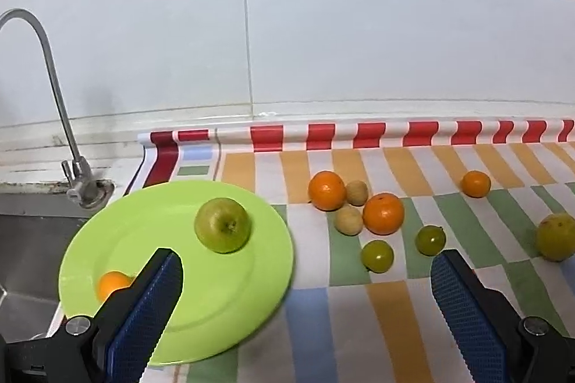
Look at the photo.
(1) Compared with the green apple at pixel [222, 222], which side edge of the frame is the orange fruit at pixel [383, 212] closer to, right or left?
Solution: right
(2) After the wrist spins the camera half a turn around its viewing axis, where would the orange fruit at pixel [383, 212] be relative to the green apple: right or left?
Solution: left
